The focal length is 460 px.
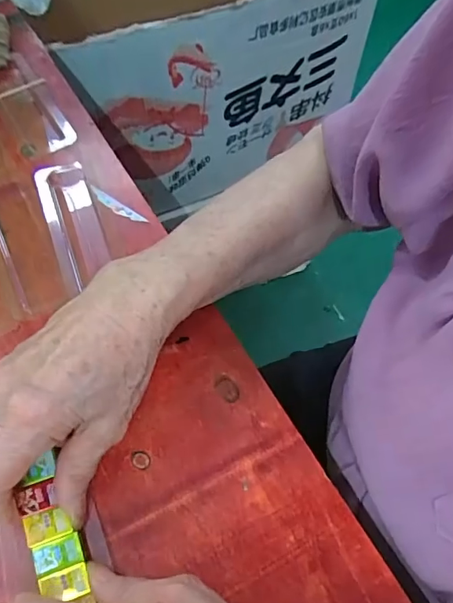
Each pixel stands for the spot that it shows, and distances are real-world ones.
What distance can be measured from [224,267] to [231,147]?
23.66 inches

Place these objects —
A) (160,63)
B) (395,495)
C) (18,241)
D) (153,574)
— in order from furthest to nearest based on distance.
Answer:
(160,63), (18,241), (395,495), (153,574)

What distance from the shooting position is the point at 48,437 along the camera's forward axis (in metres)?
0.201

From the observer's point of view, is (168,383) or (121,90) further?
(121,90)

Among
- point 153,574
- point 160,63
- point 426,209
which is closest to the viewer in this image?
point 153,574

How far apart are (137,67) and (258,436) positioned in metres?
0.544

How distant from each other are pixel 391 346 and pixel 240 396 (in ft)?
0.327

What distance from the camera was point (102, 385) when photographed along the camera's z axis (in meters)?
0.215

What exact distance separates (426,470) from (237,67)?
62.3 centimetres

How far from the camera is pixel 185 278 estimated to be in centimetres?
25.6

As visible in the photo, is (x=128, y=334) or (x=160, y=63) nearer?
(x=128, y=334)

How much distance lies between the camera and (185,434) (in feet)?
0.908

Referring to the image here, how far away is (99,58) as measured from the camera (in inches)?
24.42

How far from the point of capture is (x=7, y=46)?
1.522ft

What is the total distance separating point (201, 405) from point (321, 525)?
100 mm

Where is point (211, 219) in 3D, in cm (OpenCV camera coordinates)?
(-1.0, -4.5, 29.5)

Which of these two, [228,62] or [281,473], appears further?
[228,62]

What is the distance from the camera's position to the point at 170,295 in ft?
0.811

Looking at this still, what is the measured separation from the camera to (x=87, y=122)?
0.433 meters

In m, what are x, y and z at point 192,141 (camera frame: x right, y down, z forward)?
(-0.058, -0.237, 0.782)

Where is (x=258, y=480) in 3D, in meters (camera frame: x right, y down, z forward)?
(0.018, 0.108, 0.261)

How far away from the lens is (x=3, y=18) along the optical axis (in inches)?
19.04
